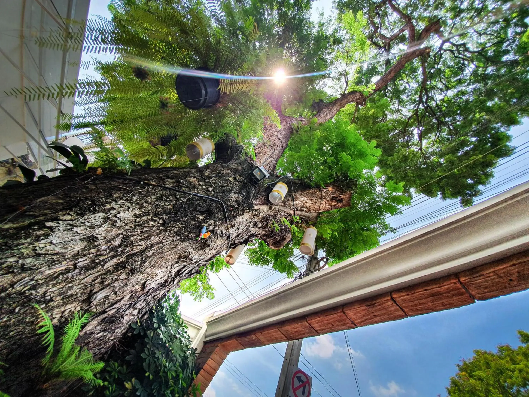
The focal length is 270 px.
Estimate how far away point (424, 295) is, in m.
1.377
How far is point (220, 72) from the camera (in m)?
1.344
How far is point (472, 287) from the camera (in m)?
1.272
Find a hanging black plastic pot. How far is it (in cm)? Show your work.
Location: (198, 90)
Opposite edges: (175, 87), (220, 94)
Span in pixels = √((220 - 175)² + (94 - 87)²) = 46 px
Actual span ≈ 22.5 cm
Distance = focal length · actual span / span in pixels = 270 · 22.5 / 46 = 132.1 cm
